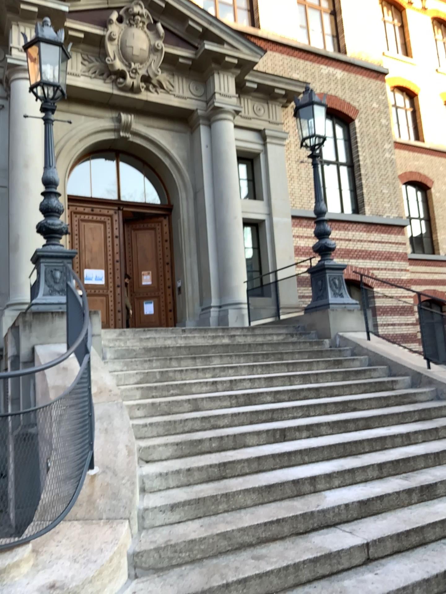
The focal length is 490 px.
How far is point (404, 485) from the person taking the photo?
3.84 metres

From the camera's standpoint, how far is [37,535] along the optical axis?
275 centimetres

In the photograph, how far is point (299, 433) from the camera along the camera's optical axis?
14.9 feet

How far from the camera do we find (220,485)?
3.53m

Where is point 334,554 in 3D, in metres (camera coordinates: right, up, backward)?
(0.70, -1.64, -3.06)

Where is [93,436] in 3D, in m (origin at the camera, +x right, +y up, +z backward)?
(-0.97, -1.09, -3.71)

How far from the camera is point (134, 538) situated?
9.66ft

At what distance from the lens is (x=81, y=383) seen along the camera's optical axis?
3357 millimetres

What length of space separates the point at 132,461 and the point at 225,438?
1.05 m

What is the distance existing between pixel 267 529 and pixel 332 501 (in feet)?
1.98

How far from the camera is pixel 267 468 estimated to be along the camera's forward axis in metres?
3.94

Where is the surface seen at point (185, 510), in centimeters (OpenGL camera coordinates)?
(-24, -148, -333)

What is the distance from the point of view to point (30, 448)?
267 cm

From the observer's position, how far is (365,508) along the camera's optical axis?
3592 millimetres
